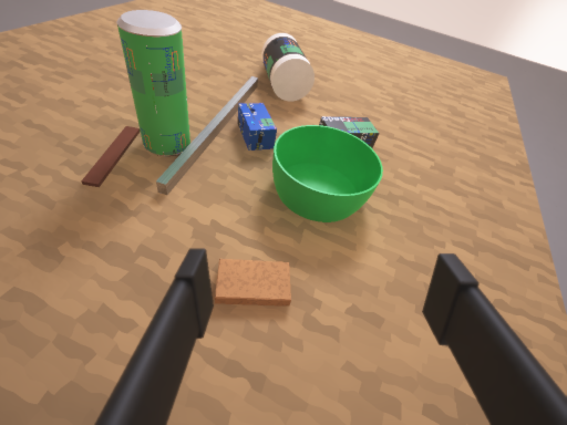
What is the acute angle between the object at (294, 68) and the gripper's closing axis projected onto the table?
76°.

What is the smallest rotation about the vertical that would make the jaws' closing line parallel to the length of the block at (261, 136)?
70°.

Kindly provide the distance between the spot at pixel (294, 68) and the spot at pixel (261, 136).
15 cm.

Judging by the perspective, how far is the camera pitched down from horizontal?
47°.

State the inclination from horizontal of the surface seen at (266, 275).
0°.

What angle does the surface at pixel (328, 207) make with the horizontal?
83°.

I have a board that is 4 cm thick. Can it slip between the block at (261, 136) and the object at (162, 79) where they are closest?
Yes.

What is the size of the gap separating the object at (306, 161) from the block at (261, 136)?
3 cm.

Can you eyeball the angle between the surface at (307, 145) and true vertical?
10°.

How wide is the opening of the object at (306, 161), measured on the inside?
11 cm.

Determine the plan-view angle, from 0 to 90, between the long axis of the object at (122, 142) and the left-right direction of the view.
85°.

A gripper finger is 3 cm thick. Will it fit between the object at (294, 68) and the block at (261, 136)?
Yes.

